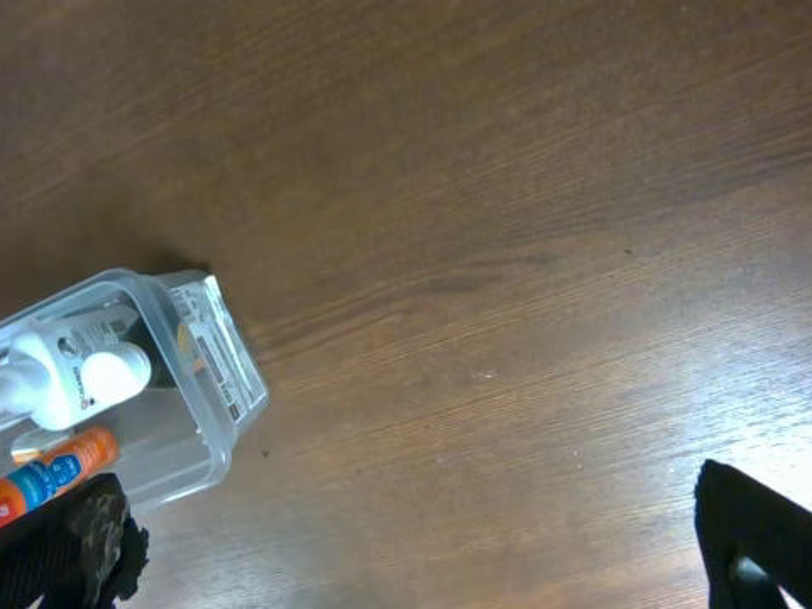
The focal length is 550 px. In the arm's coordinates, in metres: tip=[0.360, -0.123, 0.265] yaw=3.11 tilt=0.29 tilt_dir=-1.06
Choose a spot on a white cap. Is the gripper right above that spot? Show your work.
White cap: at (117, 369)
Where the gripper would land: (455, 282)
Gap right in the picture ≈ -0.170 m
Gap up in the picture ≈ -0.034 m
Picture right, in the arm's axes = (cos(yaw), sin(yaw)) = (cos(3.11), sin(3.11)) = (-1.000, 0.032)
Picture up, in the arm's axes = (-sin(yaw), cos(yaw)) = (-0.032, -1.000)
Move = gap right * picture right + gap up * picture up = -0.170 * (-1.000, 0.032) + (-0.034) * (-0.032, -1.000) = (0.171, 0.029) m
New position = tip + move = (0.360, -0.123) + (0.171, 0.029) = (0.531, -0.094) m
Length of the move = sqrt(0.171^2 + 0.029^2) = 0.173 m
Lined up (within 0.02 m)? 0.173 >= 0.02, so no
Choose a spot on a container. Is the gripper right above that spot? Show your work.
Container: at (178, 425)
Where the gripper would land: (455, 282)
Gap right in the picture ≈ -0.209 m
Gap up in the picture ≈ -0.117 m
Picture right, in the arm's axes = (cos(yaw), sin(yaw)) = (cos(3.11), sin(3.11)) = (-1.000, 0.032)
Picture up, in the arm's axes = (-sin(yaw), cos(yaw)) = (-0.032, -1.000)
Move = gap right * picture right + gap up * picture up = -0.209 * (-1.000, 0.032) + (-0.117) * (-0.032, -1.000) = (0.213, 0.110) m
New position = tip + move = (0.360, -0.123) + (0.213, 0.110) = (0.573, -0.013) m
Length of the move = sqrt(0.213^2 + 0.110^2) = 0.240 m
Lined up (within 0.02 m)? 0.240 >= 0.02, so no
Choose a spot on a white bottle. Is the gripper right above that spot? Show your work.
White bottle: at (43, 386)
Where the gripper would land: (455, 282)
Gap right in the picture ≈ -0.222 m
Gap up in the picture ≈ -0.049 m
Picture right, in the arm's axes = (cos(yaw), sin(yaw)) = (cos(3.11), sin(3.11)) = (-1.000, 0.032)
Picture up, in the arm's axes = (-sin(yaw), cos(yaw)) = (-0.032, -1.000)
Move = gap right * picture right + gap up * picture up = -0.222 * (-1.000, 0.032) + (-0.049) * (-0.032, -1.000) = (0.224, 0.042) m
New position = tip + move = (0.360, -0.123) + (0.224, 0.042) = (0.584, -0.081) m
Length of the move = sqrt(0.224^2 + 0.042^2) = 0.228 m
Lined up (within 0.02 m)? 0.228 >= 0.02, so no
